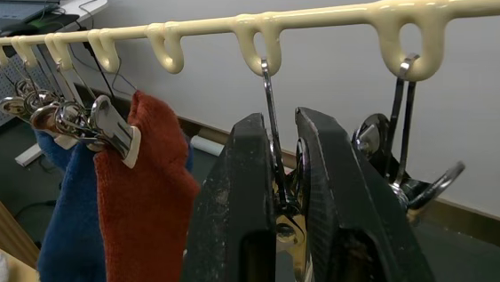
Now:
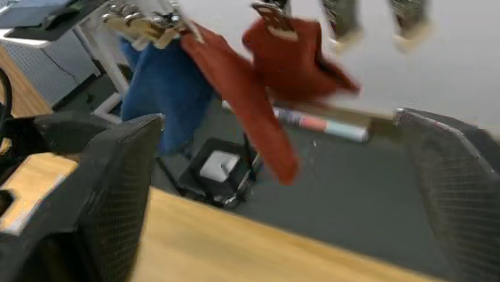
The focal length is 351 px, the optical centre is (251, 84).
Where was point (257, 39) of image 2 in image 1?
moved
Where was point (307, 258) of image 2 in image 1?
out of view
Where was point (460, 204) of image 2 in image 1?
on the gripper
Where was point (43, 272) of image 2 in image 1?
on the gripper
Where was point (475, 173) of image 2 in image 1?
on the gripper
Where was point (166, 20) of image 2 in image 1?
moved
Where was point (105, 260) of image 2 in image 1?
on the gripper
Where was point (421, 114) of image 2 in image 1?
on the gripper
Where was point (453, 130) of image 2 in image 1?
on the gripper
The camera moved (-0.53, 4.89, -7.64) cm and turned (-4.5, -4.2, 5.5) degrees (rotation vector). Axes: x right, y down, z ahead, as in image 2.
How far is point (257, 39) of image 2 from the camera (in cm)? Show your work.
Match in image 1: it moved, so can't triangulate
Estimated depth ≈ 29.4 cm
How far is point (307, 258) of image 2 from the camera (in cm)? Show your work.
Match in image 1: out of view, so can't triangulate
Estimated depth ≈ 34.6 cm
